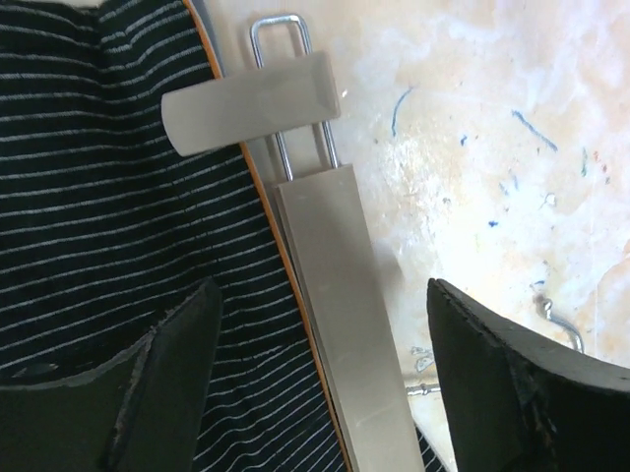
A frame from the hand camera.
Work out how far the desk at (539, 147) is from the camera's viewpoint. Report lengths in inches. Depth: 6.4 inches.
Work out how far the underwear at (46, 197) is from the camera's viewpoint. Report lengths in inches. Depth: 5.3 inches.
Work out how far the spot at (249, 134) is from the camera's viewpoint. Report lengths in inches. Depth: 5.5 inches.
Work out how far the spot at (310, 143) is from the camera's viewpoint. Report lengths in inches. Depth: 6.0 inches.
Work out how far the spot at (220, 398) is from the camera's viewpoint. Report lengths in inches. Depth: 6.4 inches.
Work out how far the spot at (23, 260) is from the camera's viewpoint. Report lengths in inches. Depth: 5.3 inches.
